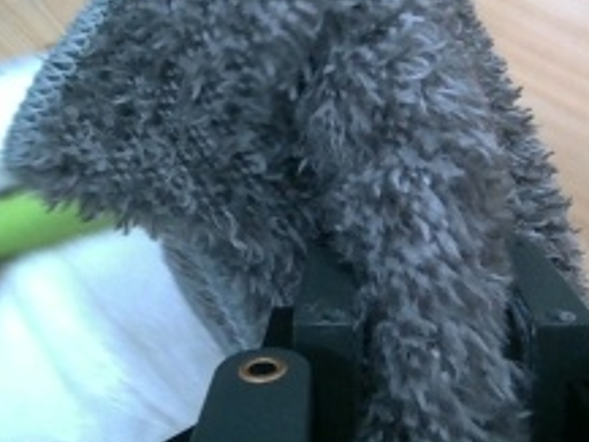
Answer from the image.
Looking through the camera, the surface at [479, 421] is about 7 centimeters away.
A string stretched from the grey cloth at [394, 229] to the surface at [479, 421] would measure 3 centimeters.
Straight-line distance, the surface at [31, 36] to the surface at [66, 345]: 34 centimeters.
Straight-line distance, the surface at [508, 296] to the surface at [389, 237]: 2 centimeters.
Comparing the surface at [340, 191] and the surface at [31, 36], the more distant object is the surface at [31, 36].
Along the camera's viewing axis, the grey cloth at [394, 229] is 8 centimeters out.
